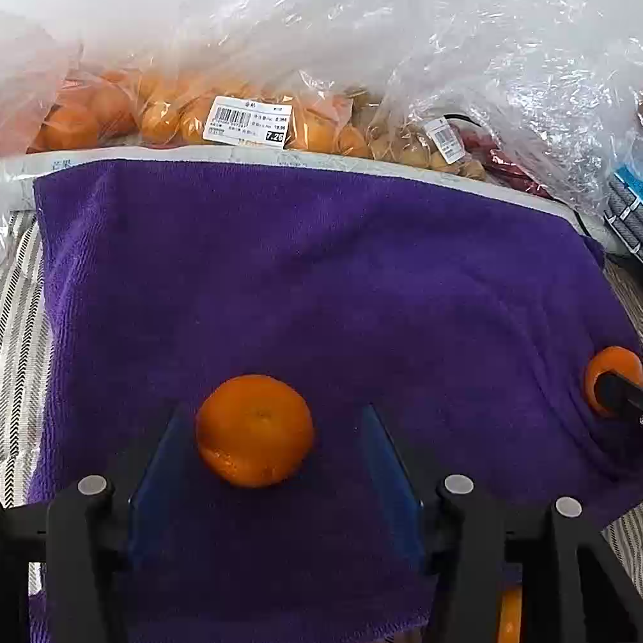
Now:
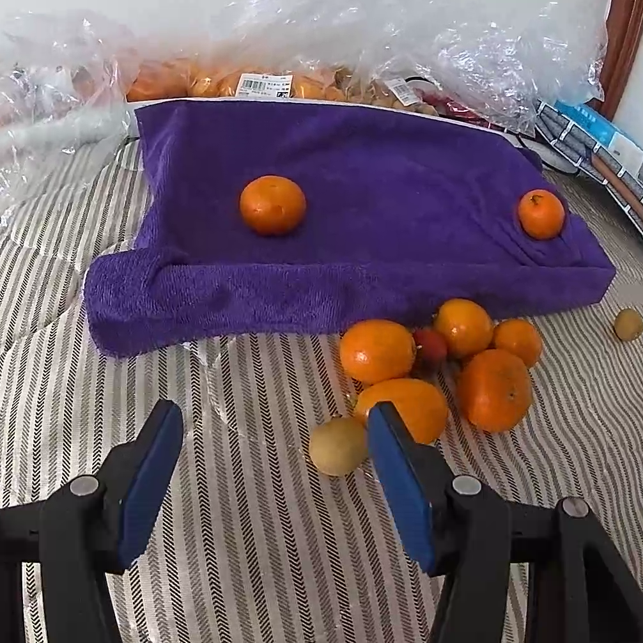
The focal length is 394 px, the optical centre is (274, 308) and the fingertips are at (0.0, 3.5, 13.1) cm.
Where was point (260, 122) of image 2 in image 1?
[238, 203]
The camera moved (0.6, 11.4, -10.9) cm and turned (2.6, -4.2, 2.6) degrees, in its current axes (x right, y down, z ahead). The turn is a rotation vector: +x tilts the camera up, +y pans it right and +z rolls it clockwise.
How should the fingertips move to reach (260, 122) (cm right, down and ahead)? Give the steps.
Same point in image 1: (238, 203)
Lens distortion: too large to triangulate
Depth ≈ 30.6 cm
Right of the camera ≈ -1.2 cm
Down from the camera ≈ -15.7 cm
Offset = (right, down, depth) − fingertips = (-1.2, -15.7, 30.6) − (0.0, 3.5, 13.1) = (-1.2, -19.2, 17.5) cm
Between the fingers? no
